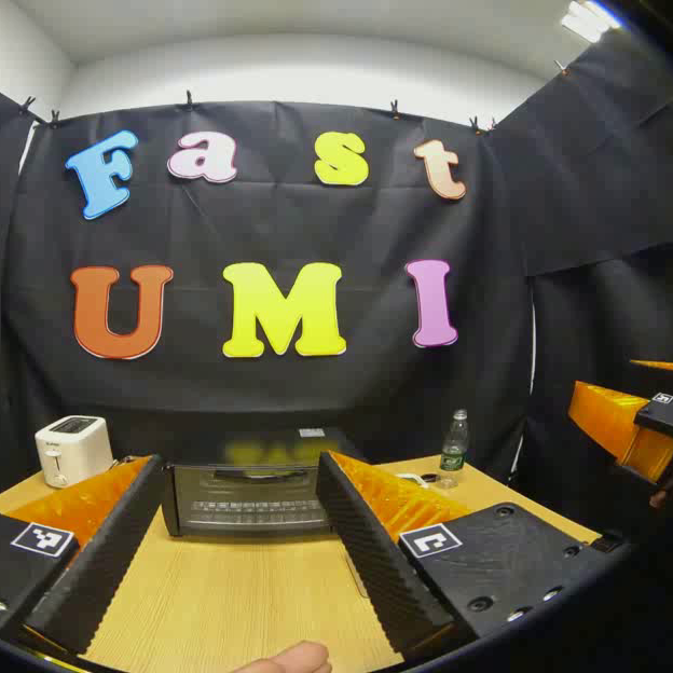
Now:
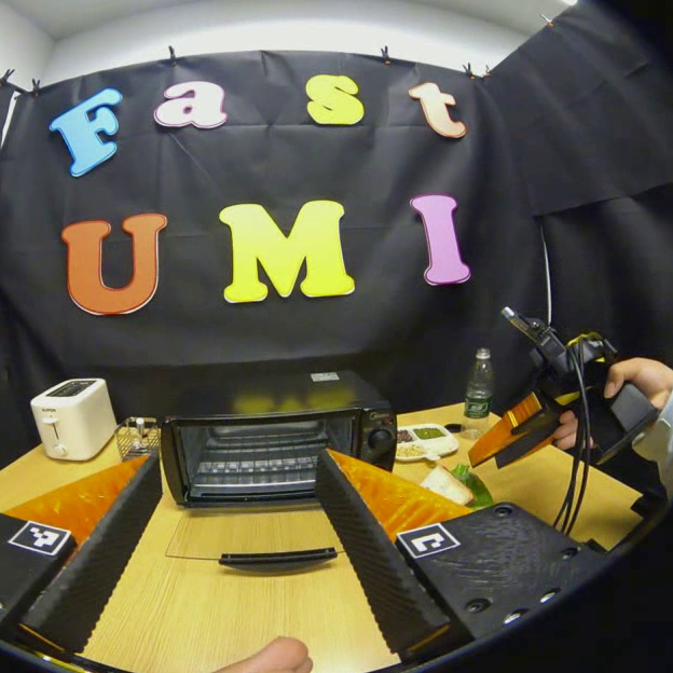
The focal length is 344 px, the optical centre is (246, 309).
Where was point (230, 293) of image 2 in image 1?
[228, 348]
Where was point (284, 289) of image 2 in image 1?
[279, 347]
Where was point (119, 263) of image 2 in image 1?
[125, 311]
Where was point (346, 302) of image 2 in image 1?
[337, 361]
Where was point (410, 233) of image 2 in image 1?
[402, 297]
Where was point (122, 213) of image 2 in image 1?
[131, 261]
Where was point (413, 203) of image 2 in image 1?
[408, 267]
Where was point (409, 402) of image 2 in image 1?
[389, 455]
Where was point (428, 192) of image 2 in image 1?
[423, 256]
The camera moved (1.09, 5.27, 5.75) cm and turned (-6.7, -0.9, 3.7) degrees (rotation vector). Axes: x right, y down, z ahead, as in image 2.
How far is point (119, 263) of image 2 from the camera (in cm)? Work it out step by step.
Match in image 1: (125, 311)
Lens distortion: too large to triangulate
Estimated depth ~ 84.1 cm
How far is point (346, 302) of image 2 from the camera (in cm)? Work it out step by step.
Match in image 1: (337, 361)
Lens distortion: too large to triangulate
Estimated depth ~ 82.8 cm
